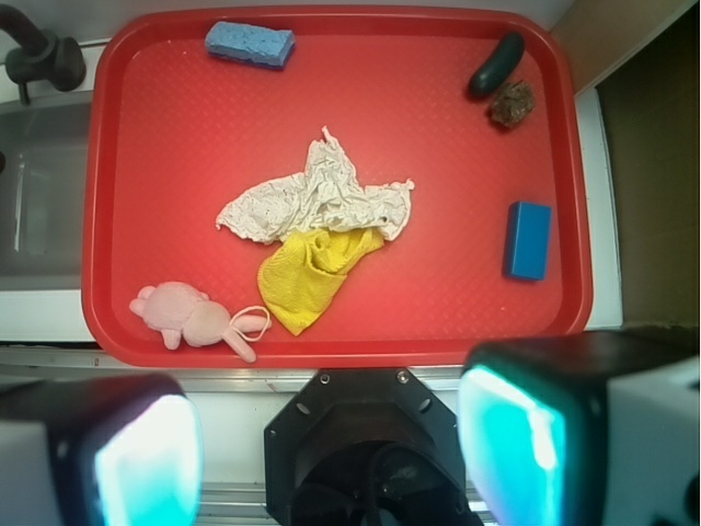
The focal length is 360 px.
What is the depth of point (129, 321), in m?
0.303
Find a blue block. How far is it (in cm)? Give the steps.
Position in the image: (526, 240)
Edges: (524, 280), (532, 203)
Size in pixels = √((532 − 524)² + (280 − 203)²) = 77 px
Physical size ≈ 6.8 cm
Depth = focal length × physical size ÷ size in pixels = 360 × 6.8 ÷ 77 = 31.8 cm
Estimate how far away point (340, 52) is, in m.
0.328
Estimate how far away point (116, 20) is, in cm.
31.1
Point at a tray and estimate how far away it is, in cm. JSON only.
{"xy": [165, 132], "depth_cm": 31.9}
